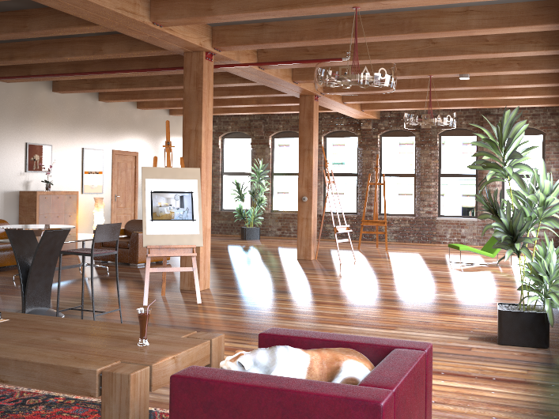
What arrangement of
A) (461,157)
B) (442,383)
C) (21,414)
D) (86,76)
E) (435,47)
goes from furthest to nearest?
(461,157) → (86,76) → (435,47) → (442,383) → (21,414)

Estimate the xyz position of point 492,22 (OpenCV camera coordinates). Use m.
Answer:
(2.34, -2.05, 7.60)

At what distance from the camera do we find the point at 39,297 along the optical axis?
705 centimetres

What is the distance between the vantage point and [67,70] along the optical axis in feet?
37.7

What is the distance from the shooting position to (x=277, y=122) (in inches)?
726

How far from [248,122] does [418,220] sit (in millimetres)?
5203

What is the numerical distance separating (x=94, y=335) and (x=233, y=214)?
15.3 meters

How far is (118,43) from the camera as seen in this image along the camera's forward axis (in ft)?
30.8

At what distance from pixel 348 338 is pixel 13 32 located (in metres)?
6.44

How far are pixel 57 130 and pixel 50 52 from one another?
401 centimetres

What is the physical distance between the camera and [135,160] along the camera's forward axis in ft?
53.1

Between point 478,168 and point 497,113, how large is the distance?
10895 millimetres

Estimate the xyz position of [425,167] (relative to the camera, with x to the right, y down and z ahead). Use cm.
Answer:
(357, -102, 1707)

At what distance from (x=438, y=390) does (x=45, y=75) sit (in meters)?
8.37

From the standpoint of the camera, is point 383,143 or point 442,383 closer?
point 442,383

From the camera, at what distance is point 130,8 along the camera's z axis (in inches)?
281

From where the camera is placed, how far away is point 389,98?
45.8 feet

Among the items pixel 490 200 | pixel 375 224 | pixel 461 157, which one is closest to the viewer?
pixel 490 200

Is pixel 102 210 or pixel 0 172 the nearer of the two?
pixel 0 172

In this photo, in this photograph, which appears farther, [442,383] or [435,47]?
[435,47]

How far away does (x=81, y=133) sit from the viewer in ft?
46.9

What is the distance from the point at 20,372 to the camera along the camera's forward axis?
319 centimetres

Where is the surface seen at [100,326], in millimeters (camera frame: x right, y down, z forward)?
(-1009, 654, 3963)
